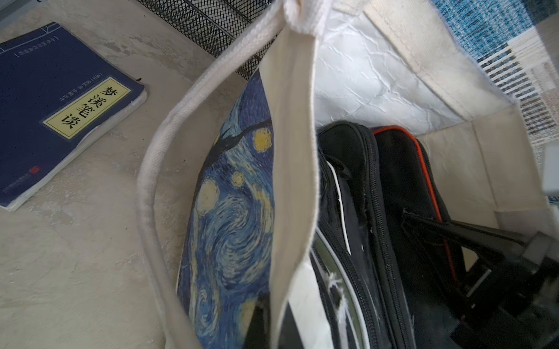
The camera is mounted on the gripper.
The straight-line distance between the surface at (25, 90) and the surface at (175, 8) is 248 mm.
Between the surface at (439, 291) and the surface at (44, 108), the one that lies farther from the camera is the surface at (44, 108).
Comparing the surface at (509, 26) with the surface at (25, 90), the object at greater depth is the surface at (509, 26).
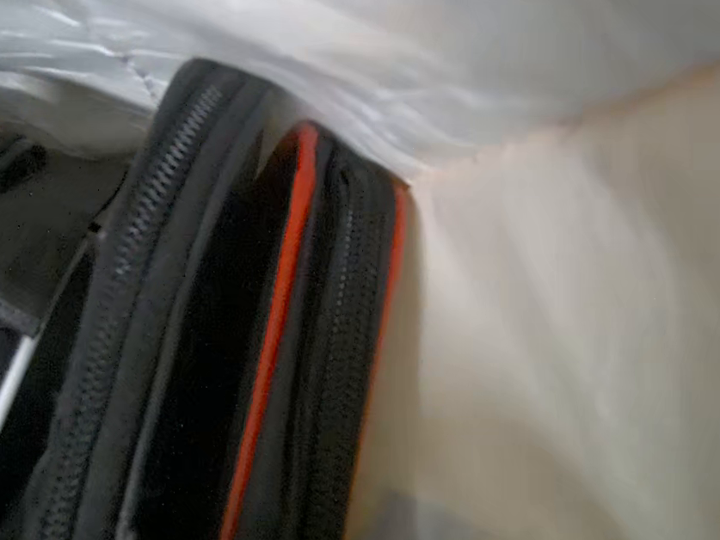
The straight-line distance between the surface at (329, 186) and the surface at (369, 211) is 11 mm.
Between the surface at (384, 248) and the surface at (144, 441), the one that lies farther from the camera is the surface at (384, 248).
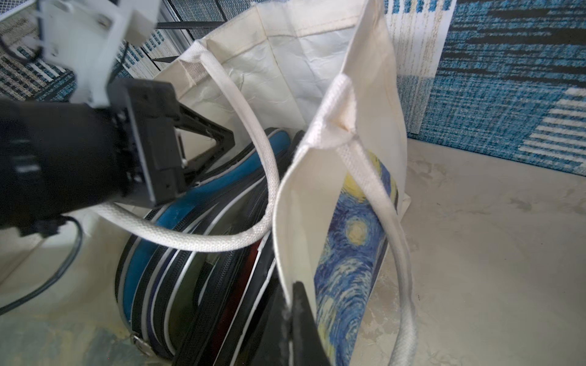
The straight-line distance between the surface at (154, 314) and the surface at (316, 127) is 192 mm.
Between the surface at (425, 325) and the surface at (154, 314), the one that lies farther from the camera is the surface at (425, 325).
